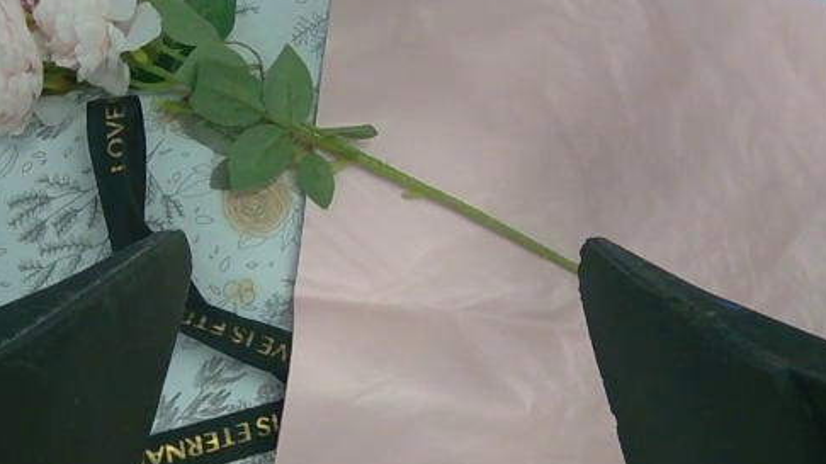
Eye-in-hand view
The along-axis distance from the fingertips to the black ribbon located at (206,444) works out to 31 mm.
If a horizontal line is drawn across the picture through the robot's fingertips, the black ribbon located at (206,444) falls below it.
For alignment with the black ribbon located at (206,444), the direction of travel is left.
